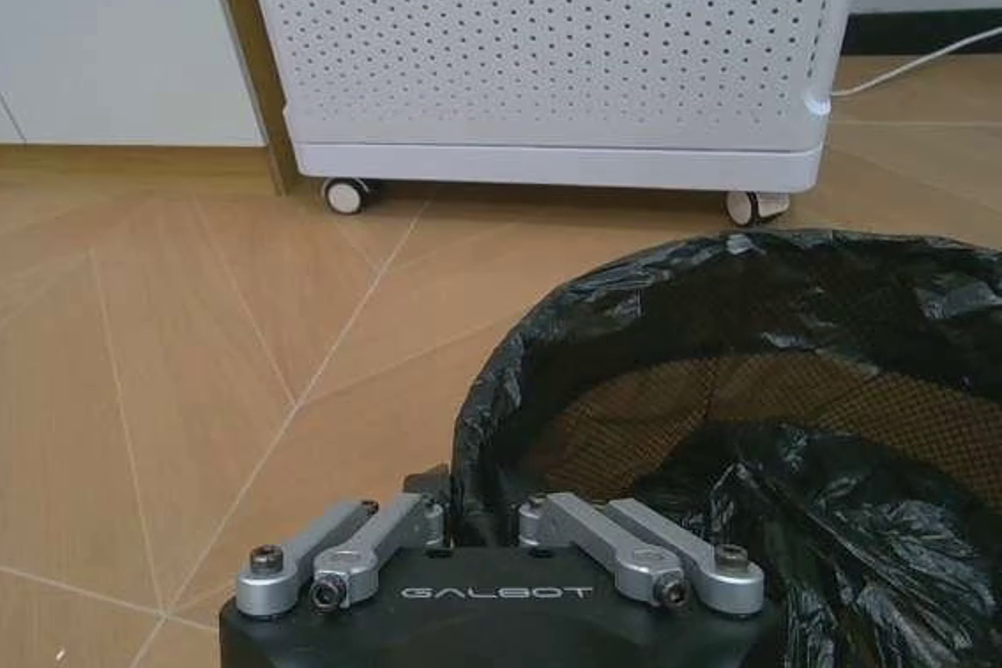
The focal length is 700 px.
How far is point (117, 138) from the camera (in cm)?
92.3
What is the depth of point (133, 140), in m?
0.915
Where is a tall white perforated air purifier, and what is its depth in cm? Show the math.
Position in the image: (580, 39)
Opposite edges: (278, 56), (836, 56)
Apparent size = 836 - 278 = 558 px
True size: about 53.6 cm
Depth = focal length * true size / apparent size = 700 * 53.6 / 558 = 67.2 cm
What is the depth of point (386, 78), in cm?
71.8
